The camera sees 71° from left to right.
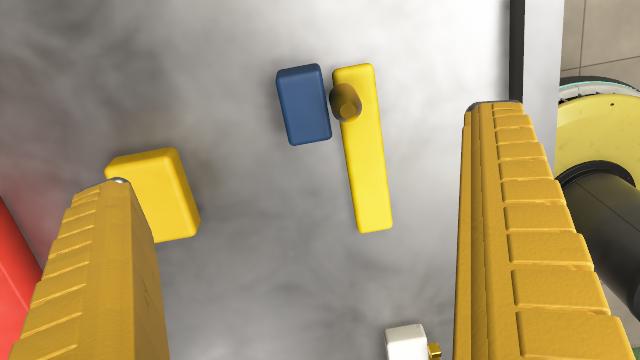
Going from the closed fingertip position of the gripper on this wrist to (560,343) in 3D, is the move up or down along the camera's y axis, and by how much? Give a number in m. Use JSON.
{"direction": "down", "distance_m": 0.025}

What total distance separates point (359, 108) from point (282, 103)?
4.2 centimetres

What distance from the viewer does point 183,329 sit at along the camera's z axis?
331mm

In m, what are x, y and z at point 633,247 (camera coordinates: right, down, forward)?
(0.482, 0.104, 0.686)

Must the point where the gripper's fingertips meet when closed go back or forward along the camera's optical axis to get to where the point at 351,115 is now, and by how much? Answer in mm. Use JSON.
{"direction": "forward", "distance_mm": 59}

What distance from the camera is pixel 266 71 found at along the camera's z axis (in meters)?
0.252

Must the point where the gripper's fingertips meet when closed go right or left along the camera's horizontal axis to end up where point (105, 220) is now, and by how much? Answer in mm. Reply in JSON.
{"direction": "left", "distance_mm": 56}

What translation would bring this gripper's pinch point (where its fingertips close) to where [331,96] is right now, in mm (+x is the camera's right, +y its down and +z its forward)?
(13, -42, 70)

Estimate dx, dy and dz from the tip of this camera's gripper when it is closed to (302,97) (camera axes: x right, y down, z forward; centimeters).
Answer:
(-0.2, -4.1, 6.9)

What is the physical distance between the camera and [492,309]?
72mm

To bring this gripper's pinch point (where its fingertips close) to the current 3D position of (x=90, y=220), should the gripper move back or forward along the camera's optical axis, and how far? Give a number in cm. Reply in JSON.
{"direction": "back", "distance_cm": 3.7}

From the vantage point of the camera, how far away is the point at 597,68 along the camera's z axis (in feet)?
3.474

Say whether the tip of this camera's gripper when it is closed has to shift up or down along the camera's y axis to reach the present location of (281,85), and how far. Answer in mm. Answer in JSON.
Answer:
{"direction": "up", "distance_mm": 47}

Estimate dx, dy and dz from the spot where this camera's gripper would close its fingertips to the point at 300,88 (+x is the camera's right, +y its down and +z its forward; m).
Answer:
(-0.003, -0.046, 0.067)

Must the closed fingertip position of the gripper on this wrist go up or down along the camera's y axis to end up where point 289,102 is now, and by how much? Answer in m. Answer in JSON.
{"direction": "up", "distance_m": 0.039}

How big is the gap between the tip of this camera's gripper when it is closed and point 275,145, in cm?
10.7

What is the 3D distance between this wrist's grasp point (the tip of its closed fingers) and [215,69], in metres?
0.114

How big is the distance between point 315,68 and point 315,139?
3.8 centimetres

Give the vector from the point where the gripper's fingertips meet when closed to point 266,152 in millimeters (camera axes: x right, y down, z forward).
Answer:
(-26, -14, 105)

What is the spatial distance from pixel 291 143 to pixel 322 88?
0.115 ft
